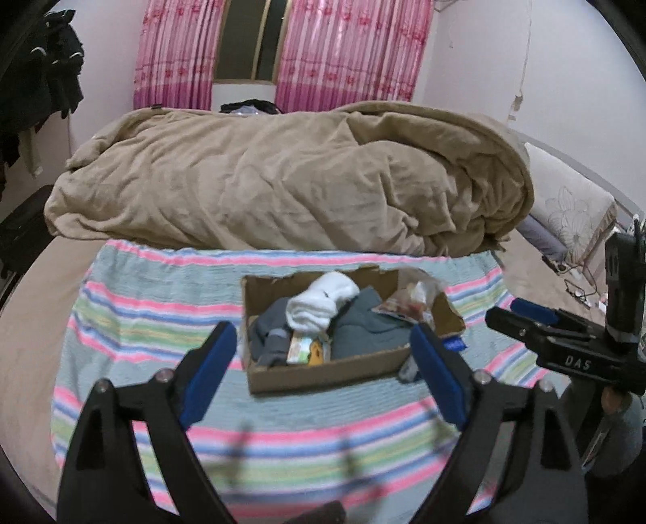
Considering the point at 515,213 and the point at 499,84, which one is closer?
the point at 515,213

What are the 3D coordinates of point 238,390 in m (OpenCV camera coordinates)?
(-0.087, 0.137, 0.225)

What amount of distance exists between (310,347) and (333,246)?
228 millimetres

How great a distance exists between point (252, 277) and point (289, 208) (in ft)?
0.550

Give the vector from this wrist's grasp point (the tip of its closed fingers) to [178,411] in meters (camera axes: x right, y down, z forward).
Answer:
(-0.046, 0.015, -0.070)

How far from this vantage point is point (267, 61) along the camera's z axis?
6.424 ft

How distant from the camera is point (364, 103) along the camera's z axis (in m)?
0.512

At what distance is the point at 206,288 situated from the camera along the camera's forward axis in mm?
323

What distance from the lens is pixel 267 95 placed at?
84.88 inches

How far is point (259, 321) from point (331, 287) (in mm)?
94

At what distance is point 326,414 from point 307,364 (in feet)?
0.202

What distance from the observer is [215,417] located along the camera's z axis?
18.9 cm

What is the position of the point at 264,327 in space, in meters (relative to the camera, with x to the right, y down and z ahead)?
(-0.065, 0.076, 0.272)

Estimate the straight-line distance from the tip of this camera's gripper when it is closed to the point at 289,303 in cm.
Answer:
12.0

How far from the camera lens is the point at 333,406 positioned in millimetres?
228

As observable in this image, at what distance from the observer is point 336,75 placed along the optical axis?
6.790 ft

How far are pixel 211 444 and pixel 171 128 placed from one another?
667mm

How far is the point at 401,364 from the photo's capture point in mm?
260

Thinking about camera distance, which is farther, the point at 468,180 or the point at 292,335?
the point at 468,180

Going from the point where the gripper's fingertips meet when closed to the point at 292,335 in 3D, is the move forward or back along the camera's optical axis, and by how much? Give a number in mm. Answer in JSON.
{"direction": "forward", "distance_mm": 129}

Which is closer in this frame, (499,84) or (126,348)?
(126,348)

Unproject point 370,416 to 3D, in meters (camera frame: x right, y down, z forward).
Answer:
(0.053, 0.168, 0.225)

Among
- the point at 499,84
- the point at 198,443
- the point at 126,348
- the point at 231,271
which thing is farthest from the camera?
the point at 499,84

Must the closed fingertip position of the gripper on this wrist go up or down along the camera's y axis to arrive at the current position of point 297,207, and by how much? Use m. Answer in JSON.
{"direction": "up", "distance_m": 0.125}

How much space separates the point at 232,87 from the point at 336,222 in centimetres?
256.0

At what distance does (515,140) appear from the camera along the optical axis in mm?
362

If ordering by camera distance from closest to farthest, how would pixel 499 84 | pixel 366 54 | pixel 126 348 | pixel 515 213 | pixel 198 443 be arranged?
pixel 198 443 < pixel 126 348 < pixel 515 213 < pixel 499 84 < pixel 366 54
